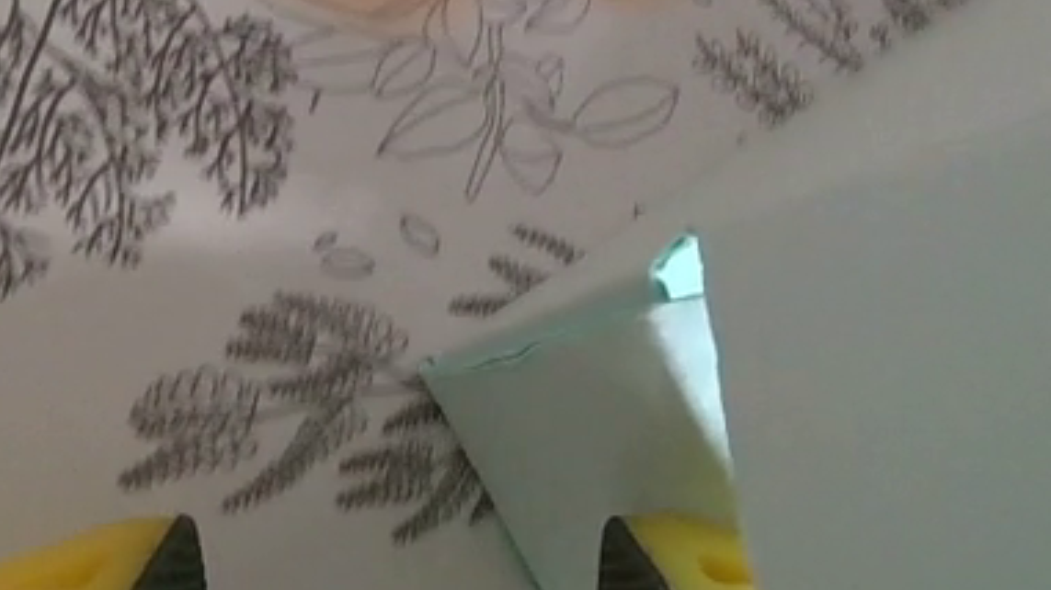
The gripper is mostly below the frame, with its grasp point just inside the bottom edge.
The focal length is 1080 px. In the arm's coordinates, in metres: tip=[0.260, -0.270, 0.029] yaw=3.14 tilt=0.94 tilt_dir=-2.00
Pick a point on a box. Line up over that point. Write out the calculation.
Box: pixel (594, 406)
Where the gripper would land: (323, 569)
Gap right in the image ≈ 0.011 m
Gap up in the image ≈ 0.012 m
Image right, in the arm's axes = (cos(yaw), sin(yaw)) = (cos(3.14), sin(3.14)) = (-1.000, 0.002)
Image up, in the arm's axes = (-sin(yaw), cos(yaw)) = (-0.002, -1.000)
Move = gap right * image right + gap up * image up = 0.011 * (-1.000, 0.002) + 0.012 * (-0.002, -1.000) = (-0.011, -0.012) m
Goal = tip + move = (0.260, -0.270) + (-0.011, -0.012) = (0.249, -0.282) m
Length of the move = sqrt((-0.011)^2 + (-0.012)^2) = 0.016 m
Already lined up (within 0.02 m)? 0.016 < 0.02, so yes
